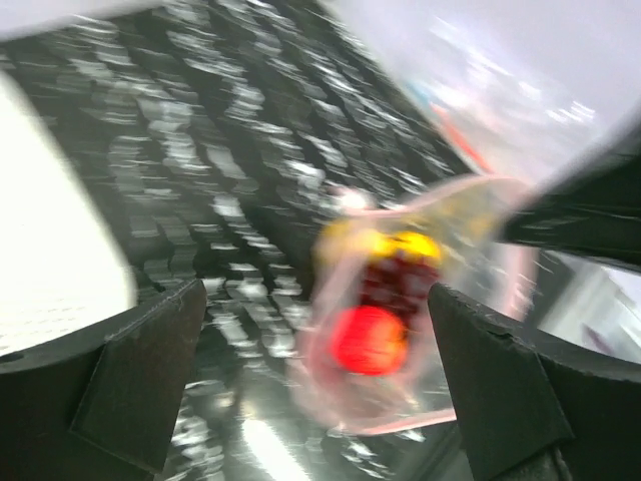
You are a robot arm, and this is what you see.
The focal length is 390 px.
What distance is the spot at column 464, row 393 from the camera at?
Roughly 116 millimetres.
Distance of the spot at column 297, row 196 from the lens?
528 millimetres or so.
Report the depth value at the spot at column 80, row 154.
I'd estimate 461 millimetres.
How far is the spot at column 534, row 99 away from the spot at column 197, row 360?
Close to 602 millimetres.
